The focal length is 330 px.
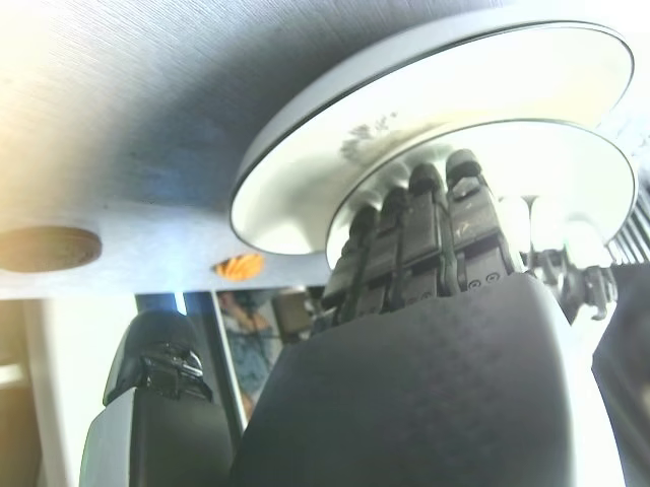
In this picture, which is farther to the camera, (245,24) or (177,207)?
(177,207)

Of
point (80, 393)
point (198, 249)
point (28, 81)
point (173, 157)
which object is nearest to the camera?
point (28, 81)

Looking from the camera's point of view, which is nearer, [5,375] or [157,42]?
[157,42]

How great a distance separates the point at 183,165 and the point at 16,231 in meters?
0.082

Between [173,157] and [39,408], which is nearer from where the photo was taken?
[173,157]

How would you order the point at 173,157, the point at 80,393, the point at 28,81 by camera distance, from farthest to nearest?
the point at 80,393 → the point at 173,157 → the point at 28,81

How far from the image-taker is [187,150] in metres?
0.139

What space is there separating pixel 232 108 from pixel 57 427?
58.3cm

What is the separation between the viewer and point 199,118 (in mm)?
124

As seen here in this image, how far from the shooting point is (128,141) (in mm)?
124

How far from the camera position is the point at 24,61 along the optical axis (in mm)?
83

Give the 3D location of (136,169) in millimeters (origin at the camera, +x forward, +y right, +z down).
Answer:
(140, -88, -37)

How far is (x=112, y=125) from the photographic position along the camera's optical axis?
0.114m

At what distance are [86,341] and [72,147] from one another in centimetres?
50.5

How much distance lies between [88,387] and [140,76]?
0.554m

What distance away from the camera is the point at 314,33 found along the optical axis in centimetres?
10.5

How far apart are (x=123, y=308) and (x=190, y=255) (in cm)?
36.3

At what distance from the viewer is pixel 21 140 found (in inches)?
4.15

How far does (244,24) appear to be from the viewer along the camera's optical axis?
9.6 centimetres

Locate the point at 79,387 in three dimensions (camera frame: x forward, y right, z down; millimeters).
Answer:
(480, -390, 187)

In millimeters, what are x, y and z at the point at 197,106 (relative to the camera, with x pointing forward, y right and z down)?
(118, -53, -54)

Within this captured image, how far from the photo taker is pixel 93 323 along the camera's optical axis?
0.503 m

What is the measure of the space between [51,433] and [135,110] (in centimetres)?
58.5
